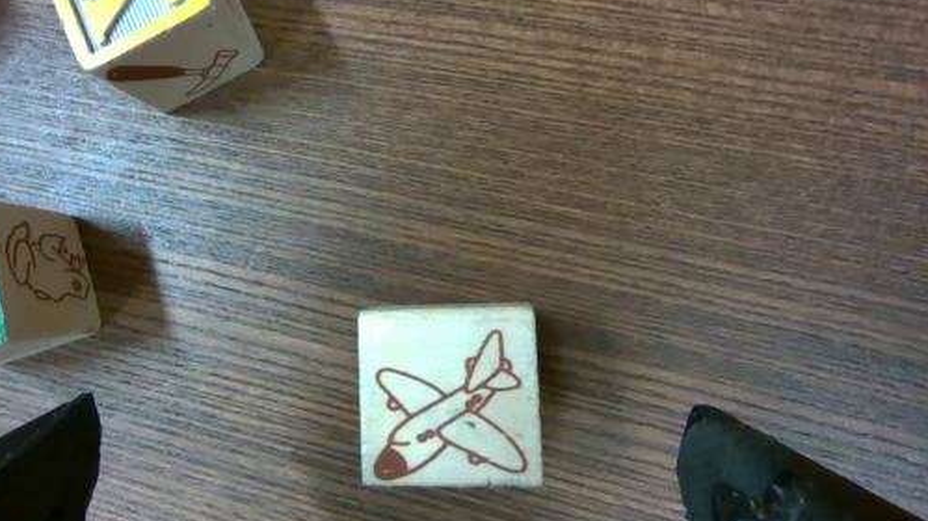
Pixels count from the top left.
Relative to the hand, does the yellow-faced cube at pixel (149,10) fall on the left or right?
left

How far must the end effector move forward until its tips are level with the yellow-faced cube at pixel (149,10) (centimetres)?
4.9 centimetres

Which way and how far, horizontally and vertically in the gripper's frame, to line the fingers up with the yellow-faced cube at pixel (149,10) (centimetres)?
left by 4.7 centimetres, up by 5.9 centimetres

